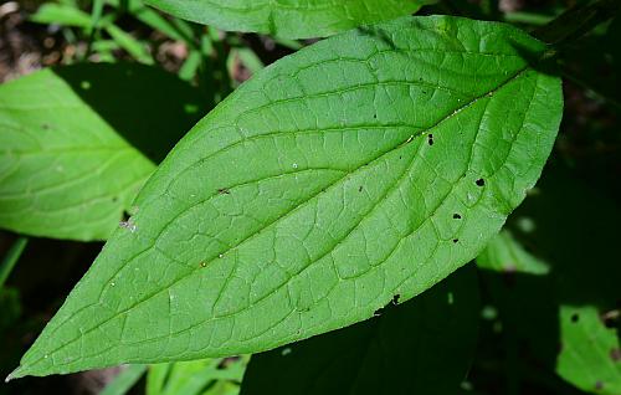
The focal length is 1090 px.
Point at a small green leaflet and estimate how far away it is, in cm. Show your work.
Pixel: (318, 195)
Endpoints: (16, 374), (542, 54)
Apparent size = √((542 − 16)² + (374 − 54)²) = 616 px
Real size ≈ 10.5 cm
Distance = focal length × real size / apparent size = 1090 × 10.5 / 616 = 18.6 cm
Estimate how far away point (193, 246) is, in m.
0.180
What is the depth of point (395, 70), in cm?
19.2
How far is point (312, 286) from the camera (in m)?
0.182
